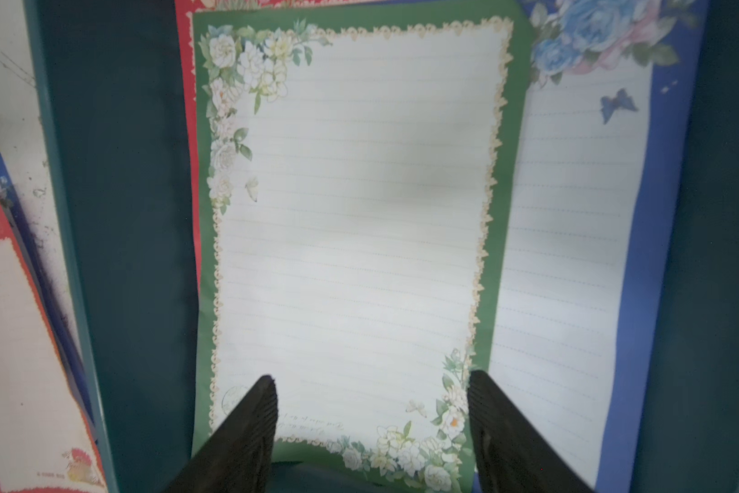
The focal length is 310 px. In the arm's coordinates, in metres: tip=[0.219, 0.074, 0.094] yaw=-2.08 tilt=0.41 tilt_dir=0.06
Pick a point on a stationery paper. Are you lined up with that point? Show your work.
Stationery paper: at (26, 422)
Going straight down, the gripper lands at: (400, 301)
Error right in the picture: about -0.337 m
Error up in the picture: about -0.145 m
Picture right, in the arm's axes = (cos(yaw), sin(yaw)) = (cos(-2.08), sin(-2.08)) = (-0.487, -0.873)
Picture up, in the arm's axes = (-sin(yaw), cos(yaw)) = (0.873, -0.487)
Move = error right * picture right + error up * picture up = -0.337 * (-0.487, -0.873) + (-0.145) * (0.873, -0.487) = (0.038, 0.365) m
New position = tip + move = (0.219, 0.074) + (0.038, 0.365) = (0.257, 0.439) m
Length of the move = sqrt(0.038^2 + 0.365^2) = 0.367 m
Lined up (within 0.02 m)? 0.367 >= 0.02, so no
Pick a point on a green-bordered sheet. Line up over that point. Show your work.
Green-bordered sheet: at (359, 107)
Going straight down, the gripper lands at: (400, 301)
Error right in the picture: about -0.022 m
Error up in the picture: about 0.094 m
Picture right, in the arm's axes = (cos(yaw), sin(yaw)) = (cos(-2.08), sin(-2.08)) = (-0.487, -0.873)
Picture up, in the arm's axes = (-sin(yaw), cos(yaw)) = (0.873, -0.487)
Move = error right * picture right + error up * picture up = -0.022 * (-0.487, -0.873) + 0.094 * (0.873, -0.487) = (0.093, -0.027) m
New position = tip + move = (0.219, 0.074) + (0.093, -0.027) = (0.312, 0.047) m
Length of the move = sqrt(0.093^2 + (-0.027)^2) = 0.097 m
Lined up to begin with (within 0.02 m)? 0.097 >= 0.02, so no
